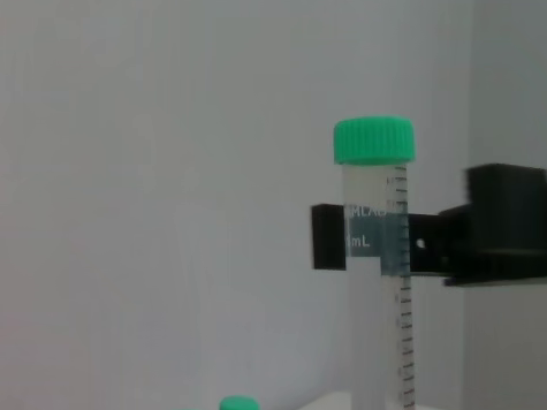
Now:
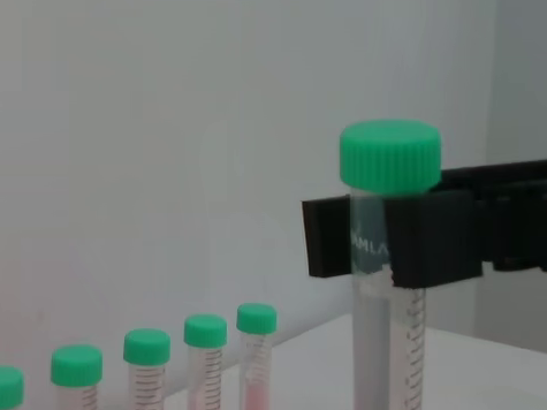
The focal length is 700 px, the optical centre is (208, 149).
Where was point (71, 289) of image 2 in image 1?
[50, 380]
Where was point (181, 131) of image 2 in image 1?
[162, 212]
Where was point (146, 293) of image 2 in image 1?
[127, 380]
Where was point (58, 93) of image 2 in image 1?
[38, 180]
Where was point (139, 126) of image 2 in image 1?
[120, 208]
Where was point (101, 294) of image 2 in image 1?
[81, 383]
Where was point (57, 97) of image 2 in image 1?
[37, 184]
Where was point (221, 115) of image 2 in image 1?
[202, 195]
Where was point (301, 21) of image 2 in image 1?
[278, 99]
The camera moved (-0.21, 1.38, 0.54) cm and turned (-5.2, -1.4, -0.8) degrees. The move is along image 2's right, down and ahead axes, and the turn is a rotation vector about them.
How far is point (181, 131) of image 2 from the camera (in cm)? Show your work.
Same point in image 1: (162, 212)
Lens distortion: small
Corrected for the turn = (162, 212) rotated by (5.2, 1.4, 0.8) degrees = (179, 148)
Parallax in y = 148 - 131 = 17 px
Pixels from centre = 148 - 149 = -1 px
Depth = (focal length × move down - pixels from centre × move ahead) / parallax = (700 × 1.38 - (-1) × 0.54) / 17 = (966 - (-0.54)) / 17 = 966.54 / 17 = 56.9 cm
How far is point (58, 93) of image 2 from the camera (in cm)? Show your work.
Same point in image 1: (38, 180)
Lens distortion: small
Corrected for the turn = (38, 180) rotated by (5.2, 1.4, 0.8) degrees = (56, 114)
Parallax in y = 114 - 93 = 21 px
Pixels from centre = 114 - 149 = -35 px
Depth = (focal length × move down - pixels from centre × move ahead) / parallax = (700 × 1.38 - (-35) × 0.54) / 21 = (966 - (-18.9)) / 21 = 984.9 / 21 = 46.9 cm
